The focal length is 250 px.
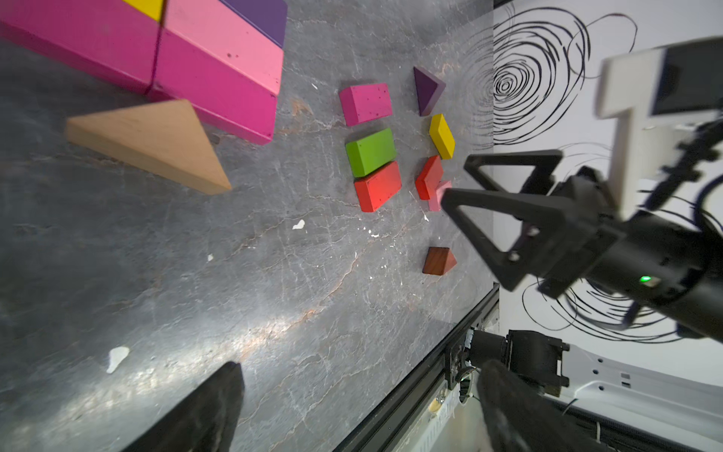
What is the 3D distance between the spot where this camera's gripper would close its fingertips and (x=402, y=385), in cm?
26.1

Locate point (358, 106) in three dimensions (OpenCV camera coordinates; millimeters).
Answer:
(0, -99, 220)

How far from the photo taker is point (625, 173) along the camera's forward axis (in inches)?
6.09

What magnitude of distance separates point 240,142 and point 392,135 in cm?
18.2

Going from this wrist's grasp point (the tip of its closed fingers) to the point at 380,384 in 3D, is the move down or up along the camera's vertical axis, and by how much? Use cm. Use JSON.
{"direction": "down", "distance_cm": 10.9}

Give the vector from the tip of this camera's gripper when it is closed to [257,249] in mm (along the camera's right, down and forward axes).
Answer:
(-67, -37, 71)

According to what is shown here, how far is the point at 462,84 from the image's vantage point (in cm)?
47.6

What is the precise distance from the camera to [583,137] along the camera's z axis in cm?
59.9

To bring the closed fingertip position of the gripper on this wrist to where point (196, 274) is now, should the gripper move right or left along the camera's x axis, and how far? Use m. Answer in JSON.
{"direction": "left", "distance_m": 0.089}

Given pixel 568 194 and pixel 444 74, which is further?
pixel 444 74

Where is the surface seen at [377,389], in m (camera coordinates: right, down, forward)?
(0.020, 0.162, 0.273)

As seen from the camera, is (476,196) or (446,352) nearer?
(476,196)

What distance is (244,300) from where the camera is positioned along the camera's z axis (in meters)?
0.160

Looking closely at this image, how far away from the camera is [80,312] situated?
106 millimetres

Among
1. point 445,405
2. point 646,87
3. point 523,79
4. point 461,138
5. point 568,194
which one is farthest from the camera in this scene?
point 523,79

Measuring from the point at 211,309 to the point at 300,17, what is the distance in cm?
20.2

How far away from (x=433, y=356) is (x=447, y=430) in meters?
0.146

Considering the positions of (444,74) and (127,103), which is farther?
(444,74)

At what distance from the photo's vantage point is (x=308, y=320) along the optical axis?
0.200 m

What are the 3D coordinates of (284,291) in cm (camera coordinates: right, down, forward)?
(-5.3, 4.2, 18.3)

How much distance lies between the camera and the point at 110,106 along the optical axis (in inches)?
4.42

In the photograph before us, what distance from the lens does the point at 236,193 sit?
155 millimetres

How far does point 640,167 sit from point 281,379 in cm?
26.5

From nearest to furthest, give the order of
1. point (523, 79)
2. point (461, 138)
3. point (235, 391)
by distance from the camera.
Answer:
point (235, 391) < point (461, 138) < point (523, 79)

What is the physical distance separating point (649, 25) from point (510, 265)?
741 mm

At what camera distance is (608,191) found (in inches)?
6.81

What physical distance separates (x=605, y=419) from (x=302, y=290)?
0.824 metres
